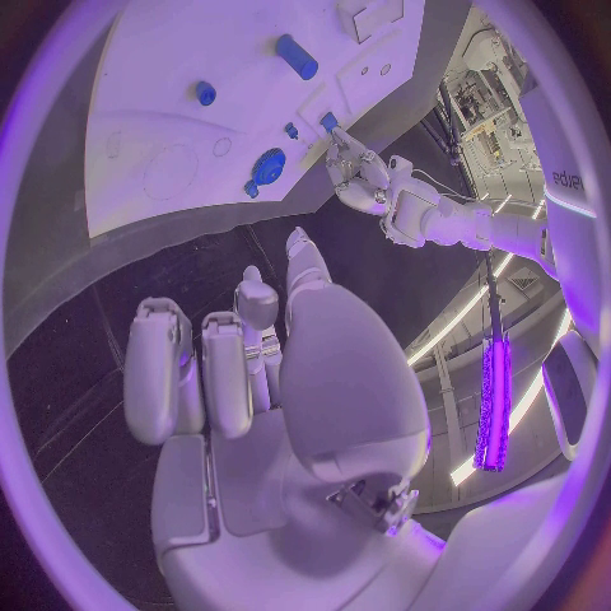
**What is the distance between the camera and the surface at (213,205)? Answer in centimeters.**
Approx. 24.3 cm.

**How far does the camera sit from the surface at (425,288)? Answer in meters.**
Approx. 0.897 m.

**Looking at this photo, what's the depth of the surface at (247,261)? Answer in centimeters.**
Approx. 92.4 cm.

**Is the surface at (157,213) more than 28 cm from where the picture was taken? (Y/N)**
N.

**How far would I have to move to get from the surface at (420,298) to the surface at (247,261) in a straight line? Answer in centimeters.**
Approx. 106.4 cm.

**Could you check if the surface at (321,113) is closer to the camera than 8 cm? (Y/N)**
N.

